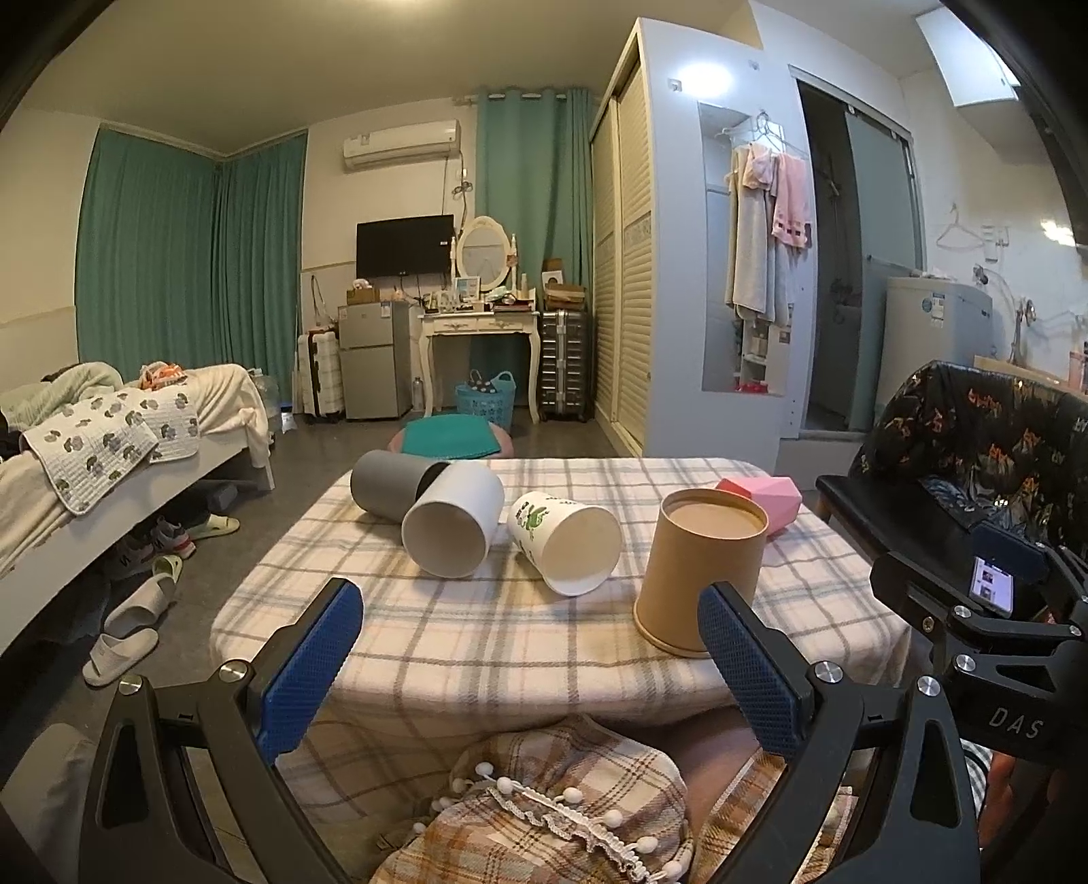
Ranking the grey cup at (387,480) and the brown cup at (708,535) by depth, the farther comes out as the grey cup.
For the white cup at (572,541), the width is 0.091 metres.
From the viewpoint of this photo, the white cup at (572,541) is 0.304 metres away.
